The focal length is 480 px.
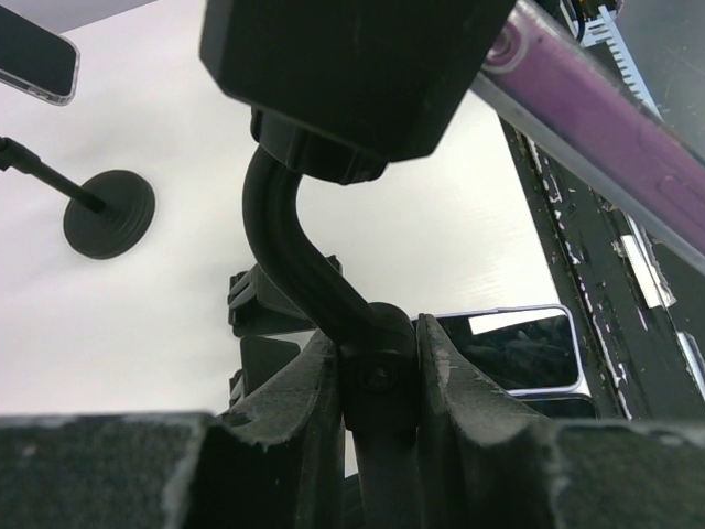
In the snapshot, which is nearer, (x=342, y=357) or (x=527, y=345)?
(x=342, y=357)

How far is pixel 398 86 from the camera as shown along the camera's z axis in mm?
71

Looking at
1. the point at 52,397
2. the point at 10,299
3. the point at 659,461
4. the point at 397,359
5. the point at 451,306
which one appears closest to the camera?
the point at 659,461

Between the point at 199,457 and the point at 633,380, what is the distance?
0.423 metres

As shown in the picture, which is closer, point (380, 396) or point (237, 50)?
point (237, 50)

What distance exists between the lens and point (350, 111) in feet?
0.242

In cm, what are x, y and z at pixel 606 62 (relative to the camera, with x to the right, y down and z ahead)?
(26.5, -21.1, 47.4)

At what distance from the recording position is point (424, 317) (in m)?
0.138

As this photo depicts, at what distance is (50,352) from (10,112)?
0.379 m

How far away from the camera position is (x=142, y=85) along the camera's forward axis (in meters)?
0.655

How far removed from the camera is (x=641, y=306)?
15.40 inches

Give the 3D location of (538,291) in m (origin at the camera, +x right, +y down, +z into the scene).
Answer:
(0.170, 0.025, 0.423)

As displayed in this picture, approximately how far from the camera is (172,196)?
576 millimetres

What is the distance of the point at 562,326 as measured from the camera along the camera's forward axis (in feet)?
1.314

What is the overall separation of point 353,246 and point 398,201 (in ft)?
0.217

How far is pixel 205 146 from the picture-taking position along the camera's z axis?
58.8 centimetres

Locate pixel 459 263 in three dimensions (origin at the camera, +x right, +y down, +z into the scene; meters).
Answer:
(0.104, 0.000, 0.452)

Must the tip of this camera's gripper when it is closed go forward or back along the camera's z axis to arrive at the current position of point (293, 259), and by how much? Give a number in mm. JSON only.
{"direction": "back", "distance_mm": 43}

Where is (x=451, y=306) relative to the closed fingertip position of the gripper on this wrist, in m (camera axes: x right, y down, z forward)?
(0.082, 0.021, 0.291)

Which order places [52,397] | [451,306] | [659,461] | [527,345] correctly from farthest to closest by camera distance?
[52,397] → [451,306] → [527,345] → [659,461]

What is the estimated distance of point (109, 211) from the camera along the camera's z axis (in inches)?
22.59

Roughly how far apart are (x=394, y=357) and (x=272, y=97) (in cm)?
6.3

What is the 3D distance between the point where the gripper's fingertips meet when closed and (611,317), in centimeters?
32.9

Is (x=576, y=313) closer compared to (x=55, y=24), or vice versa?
(x=576, y=313)

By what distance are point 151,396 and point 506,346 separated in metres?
0.352

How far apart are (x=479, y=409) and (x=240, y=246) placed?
0.473 meters

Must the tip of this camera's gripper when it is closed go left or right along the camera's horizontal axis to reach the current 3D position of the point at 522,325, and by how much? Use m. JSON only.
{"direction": "right", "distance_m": 0.141}
